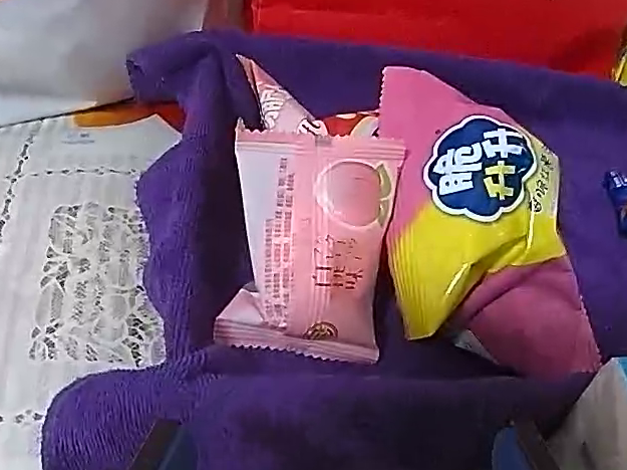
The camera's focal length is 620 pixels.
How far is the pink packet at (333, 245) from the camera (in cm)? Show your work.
True size ≈ 4.3 cm
Edges: (247, 235), (381, 251)
Size in pixels = √((381 − 247)² + (251 − 235)²) = 135 px
Depth = focal length × true size ÷ size in pixels = 620 × 4.3 ÷ 135 = 19.7 cm
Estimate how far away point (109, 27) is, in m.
0.254
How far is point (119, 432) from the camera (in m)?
0.150
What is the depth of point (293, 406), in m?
0.158
